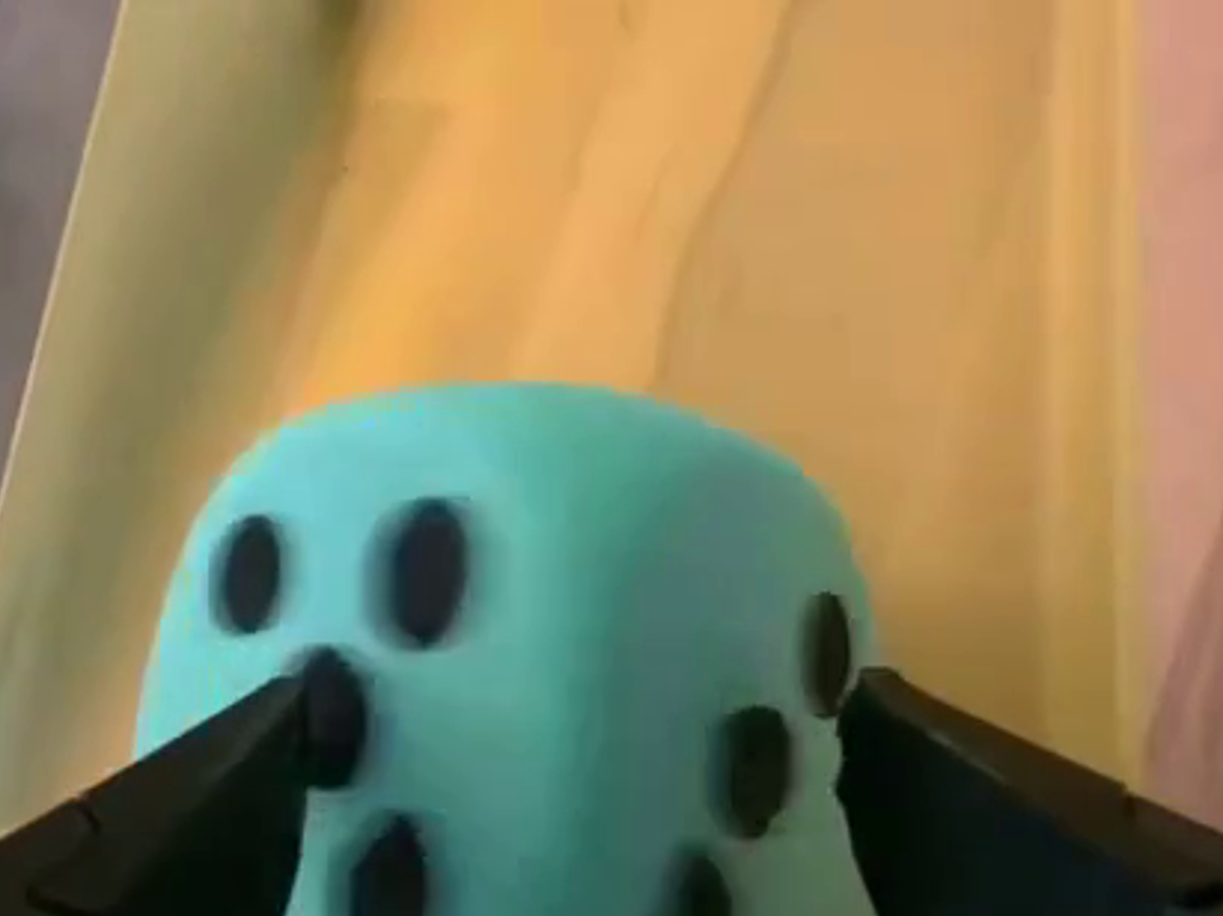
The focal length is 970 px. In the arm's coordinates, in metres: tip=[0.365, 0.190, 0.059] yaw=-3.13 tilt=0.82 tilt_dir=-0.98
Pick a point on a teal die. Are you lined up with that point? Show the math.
Teal die: at (531, 700)
Going straight down, the gripper lands at: (567, 711)
Gap right in the image ≈ 0.005 m, after correcting for the viewing angle (in raw pixels, the point is left of the landing spot)
Gap up in the image ≈ -0.001 m
Image right, in the arm's axes = (cos(yaw), sin(yaw)) = (cos(-3.13), sin(-3.13)) = (-1.000, -0.012)
Image up, in the arm's axes = (-sin(yaw), cos(yaw)) = (0.012, -1.000)
Move = gap right × image right + gap up × image up = 0.005 × (-1.000, -0.012) + (-0.001) × (0.012, -1.000) = (-0.005, 0.001) m
Target = tip + move = (0.365, 0.190) + (-0.005, 0.001) = (0.360, 0.191) m
Length of the move = √((-0.005)² + 0.001²) = 0.005 m
Lined up (within 0.02 m)? 0.005 < 0.02, so yes
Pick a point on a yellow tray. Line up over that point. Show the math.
Yellow tray: at (712, 206)
Going straight down, the gripper lands at: (567, 711)
Gap right in the image ≈ 0.003 m
Gap up in the image ≈ 0.113 m
Image right, in the arm's axes = (cos(yaw), sin(yaw)) = (cos(-3.13), sin(-3.13)) = (-1.000, -0.012)
Image up, in the arm's axes = (-sin(yaw), cos(yaw)) = (0.012, -1.000)
Move = gap right × image right + gap up × image up = 0.003 × (-1.000, -0.012) + 0.113 × (0.012, -1.000) = (-0.002, -0.113) m
Target = tip + move = (0.365, 0.190) + (-0.002, -0.113) = (0.363, 0.077) m
Length of the move = √((-0.002)² + (-0.113)²) = 0.113 m
Lined up to begin with (within 0.02 m)? 0.113 ≥ 0.02, so no
